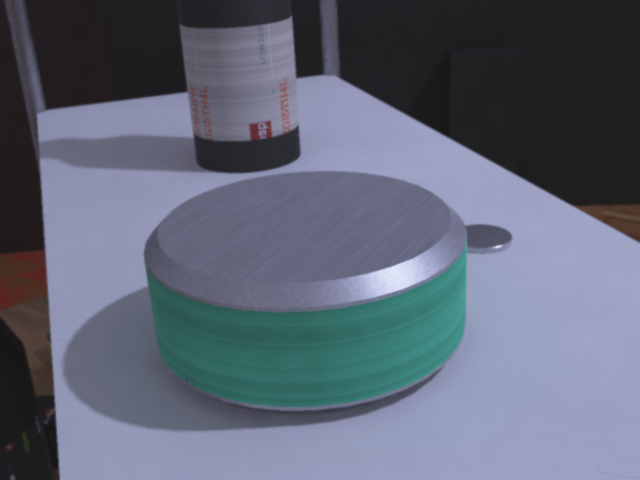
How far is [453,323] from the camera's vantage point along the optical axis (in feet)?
0.665

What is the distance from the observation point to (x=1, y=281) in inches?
113.53

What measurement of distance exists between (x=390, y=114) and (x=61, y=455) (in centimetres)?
29.8

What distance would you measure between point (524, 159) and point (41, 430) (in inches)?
17.12

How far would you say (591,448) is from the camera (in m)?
0.177

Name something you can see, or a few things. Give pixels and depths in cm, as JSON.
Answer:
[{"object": "can", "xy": [308, 290], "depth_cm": 17.9}]

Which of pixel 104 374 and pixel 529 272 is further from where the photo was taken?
pixel 529 272

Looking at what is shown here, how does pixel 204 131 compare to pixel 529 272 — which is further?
pixel 204 131

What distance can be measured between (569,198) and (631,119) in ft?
0.265

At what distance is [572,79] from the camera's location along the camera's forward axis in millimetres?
650

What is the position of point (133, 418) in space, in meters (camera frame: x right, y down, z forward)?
(-0.045, 0.043, 0.196)

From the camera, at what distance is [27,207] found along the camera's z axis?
3.049 m

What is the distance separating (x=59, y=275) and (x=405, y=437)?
0.144 m

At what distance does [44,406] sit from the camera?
0.634 m

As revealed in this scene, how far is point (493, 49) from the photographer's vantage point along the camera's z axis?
0.638 m

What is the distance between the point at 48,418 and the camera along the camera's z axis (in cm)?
61.9

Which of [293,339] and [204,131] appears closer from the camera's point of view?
[293,339]

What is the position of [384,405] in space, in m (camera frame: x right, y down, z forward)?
(0.016, 0.040, 0.195)
